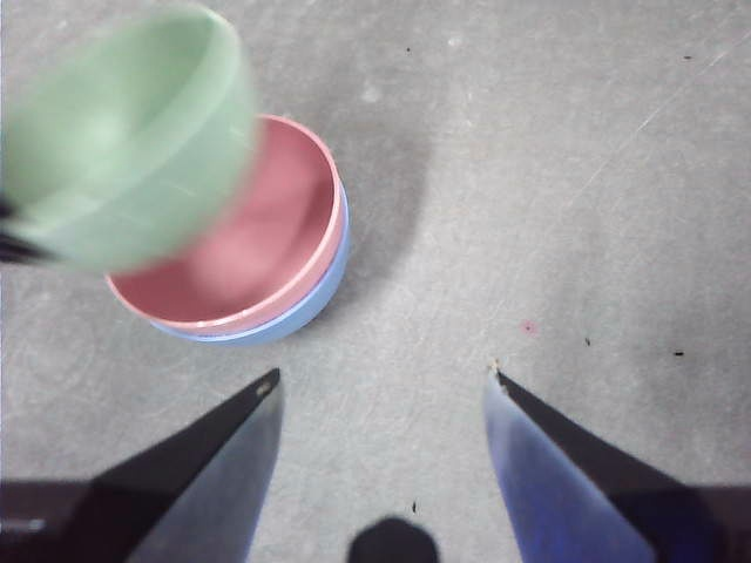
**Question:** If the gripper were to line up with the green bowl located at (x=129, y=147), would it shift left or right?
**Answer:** left

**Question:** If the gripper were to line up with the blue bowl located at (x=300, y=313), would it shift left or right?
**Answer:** left

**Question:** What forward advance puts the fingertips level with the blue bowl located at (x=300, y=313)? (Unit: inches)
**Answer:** around 5.9 inches

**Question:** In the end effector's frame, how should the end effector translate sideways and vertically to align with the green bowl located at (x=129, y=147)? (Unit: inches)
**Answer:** left: 5.6 inches, up: 1.3 inches

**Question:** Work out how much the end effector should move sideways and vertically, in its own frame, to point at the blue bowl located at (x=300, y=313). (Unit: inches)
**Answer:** left: 1.8 inches, down: 2.0 inches

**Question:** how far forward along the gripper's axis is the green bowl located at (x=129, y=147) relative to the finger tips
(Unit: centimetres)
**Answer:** around 19.1 centimetres

